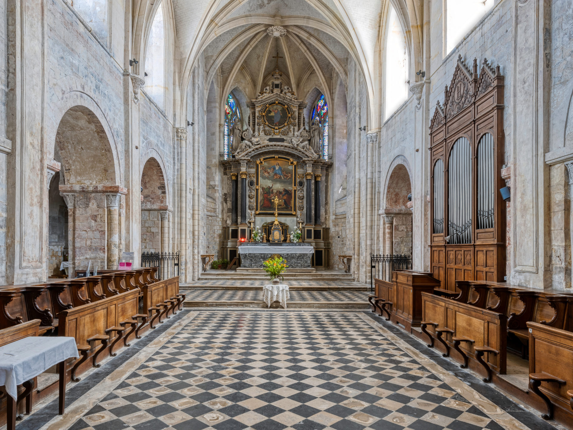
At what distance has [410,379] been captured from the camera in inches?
224

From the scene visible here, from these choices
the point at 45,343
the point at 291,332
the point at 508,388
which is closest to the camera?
the point at 45,343

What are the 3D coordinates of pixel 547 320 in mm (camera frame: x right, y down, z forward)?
(3564, 1441, 5625)

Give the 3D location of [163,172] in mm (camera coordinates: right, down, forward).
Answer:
(-4568, -1571, 15320)

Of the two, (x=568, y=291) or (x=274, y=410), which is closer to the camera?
(x=274, y=410)

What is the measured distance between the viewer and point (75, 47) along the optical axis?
8469 mm

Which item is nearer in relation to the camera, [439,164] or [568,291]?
[568,291]

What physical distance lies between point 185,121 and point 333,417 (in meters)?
14.9

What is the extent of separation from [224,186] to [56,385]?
19951 millimetres

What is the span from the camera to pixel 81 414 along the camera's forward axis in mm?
4441

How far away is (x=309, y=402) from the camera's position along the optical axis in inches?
190

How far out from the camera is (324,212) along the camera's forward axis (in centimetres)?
2469

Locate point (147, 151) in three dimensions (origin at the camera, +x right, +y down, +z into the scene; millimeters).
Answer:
(-4476, -2039, 13242)

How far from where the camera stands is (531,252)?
6.68m

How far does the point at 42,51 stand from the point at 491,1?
9216 millimetres

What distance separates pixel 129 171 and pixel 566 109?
9983mm

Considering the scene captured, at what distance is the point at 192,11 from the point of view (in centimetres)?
1559

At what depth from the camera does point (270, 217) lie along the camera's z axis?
23.9 meters

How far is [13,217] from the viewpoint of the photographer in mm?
6414

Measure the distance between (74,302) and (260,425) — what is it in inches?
165

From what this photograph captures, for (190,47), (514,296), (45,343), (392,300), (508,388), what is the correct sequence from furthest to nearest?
(190,47), (392,300), (514,296), (508,388), (45,343)

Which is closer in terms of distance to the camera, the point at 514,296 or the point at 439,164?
the point at 514,296

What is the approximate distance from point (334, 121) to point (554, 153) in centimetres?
1884
